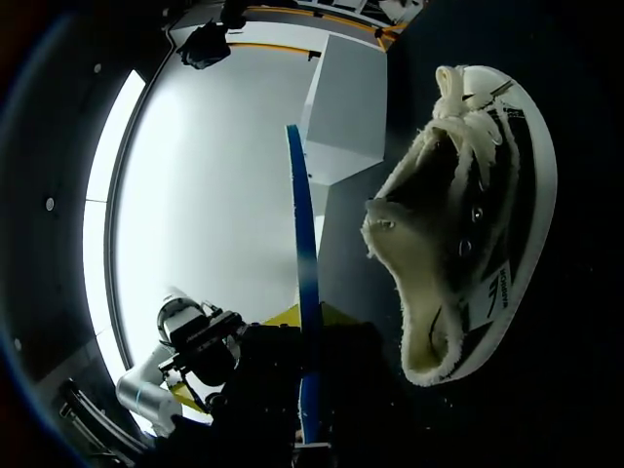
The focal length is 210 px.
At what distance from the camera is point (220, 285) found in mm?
1509

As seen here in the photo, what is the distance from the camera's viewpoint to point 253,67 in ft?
4.417

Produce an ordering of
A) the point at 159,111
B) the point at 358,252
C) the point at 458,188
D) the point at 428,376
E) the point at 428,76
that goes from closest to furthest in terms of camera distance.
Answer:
the point at 458,188 < the point at 428,376 < the point at 428,76 < the point at 358,252 < the point at 159,111

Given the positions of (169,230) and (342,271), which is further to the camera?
(169,230)

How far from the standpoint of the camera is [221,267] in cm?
150.3

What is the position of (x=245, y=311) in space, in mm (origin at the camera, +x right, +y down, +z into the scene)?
(-564, 666, 1563)

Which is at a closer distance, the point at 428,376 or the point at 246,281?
the point at 428,376

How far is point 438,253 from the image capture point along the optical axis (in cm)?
7.5

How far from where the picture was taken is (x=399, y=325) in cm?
22.4

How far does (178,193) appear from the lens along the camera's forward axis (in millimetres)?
1392

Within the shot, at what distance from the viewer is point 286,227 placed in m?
1.565

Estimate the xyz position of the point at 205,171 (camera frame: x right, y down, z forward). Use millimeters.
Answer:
(-847, -476, 1417)

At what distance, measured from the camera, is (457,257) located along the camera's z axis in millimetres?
73

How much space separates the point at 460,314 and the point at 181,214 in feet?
5.757

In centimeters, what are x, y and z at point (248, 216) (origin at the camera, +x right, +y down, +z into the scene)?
(-49.0, -11.1, 150.7)

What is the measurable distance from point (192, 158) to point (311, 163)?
142.1 centimetres

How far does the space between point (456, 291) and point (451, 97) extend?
113mm

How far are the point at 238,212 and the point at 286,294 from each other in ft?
2.497

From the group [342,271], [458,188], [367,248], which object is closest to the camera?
[458,188]

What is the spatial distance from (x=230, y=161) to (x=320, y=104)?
1.352m

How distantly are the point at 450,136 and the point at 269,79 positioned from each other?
185.7 centimetres

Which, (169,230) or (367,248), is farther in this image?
(169,230)

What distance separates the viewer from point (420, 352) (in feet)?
0.412
